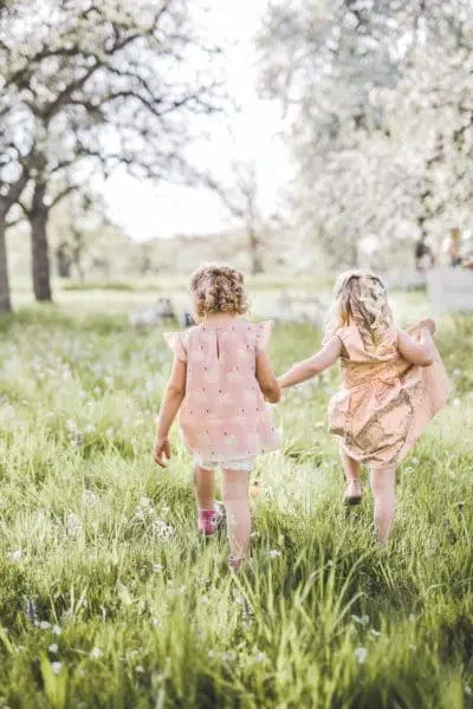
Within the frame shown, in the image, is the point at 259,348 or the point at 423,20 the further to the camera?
the point at 423,20

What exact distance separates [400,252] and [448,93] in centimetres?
3066

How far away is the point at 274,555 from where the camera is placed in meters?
3.27

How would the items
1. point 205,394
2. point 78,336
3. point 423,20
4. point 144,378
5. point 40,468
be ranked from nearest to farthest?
point 205,394 → point 40,468 → point 144,378 → point 78,336 → point 423,20

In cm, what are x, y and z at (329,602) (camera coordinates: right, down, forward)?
(35, 92, 259)

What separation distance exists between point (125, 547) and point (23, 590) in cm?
51

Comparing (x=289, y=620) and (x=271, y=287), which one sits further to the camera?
(x=271, y=287)

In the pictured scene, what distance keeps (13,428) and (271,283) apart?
3658 centimetres

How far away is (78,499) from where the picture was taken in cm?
411

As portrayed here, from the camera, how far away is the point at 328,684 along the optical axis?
2266mm

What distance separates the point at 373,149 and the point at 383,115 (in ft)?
4.44

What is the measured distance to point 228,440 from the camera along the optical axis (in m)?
3.46

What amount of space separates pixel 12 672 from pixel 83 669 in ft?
0.82

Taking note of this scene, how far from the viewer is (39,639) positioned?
2.73 m

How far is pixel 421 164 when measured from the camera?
1472 cm

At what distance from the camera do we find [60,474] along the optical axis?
4605 millimetres

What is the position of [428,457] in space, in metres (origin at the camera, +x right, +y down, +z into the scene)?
(1.42, 0.77, 5.14)

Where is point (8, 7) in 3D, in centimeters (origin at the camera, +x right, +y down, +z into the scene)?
(-338, -515, 1031)

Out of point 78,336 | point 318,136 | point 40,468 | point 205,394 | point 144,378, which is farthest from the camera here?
point 318,136

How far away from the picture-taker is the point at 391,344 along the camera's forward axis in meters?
3.78

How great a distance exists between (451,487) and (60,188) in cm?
2402

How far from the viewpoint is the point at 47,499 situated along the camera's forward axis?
4086 millimetres

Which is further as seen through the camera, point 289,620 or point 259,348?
point 259,348
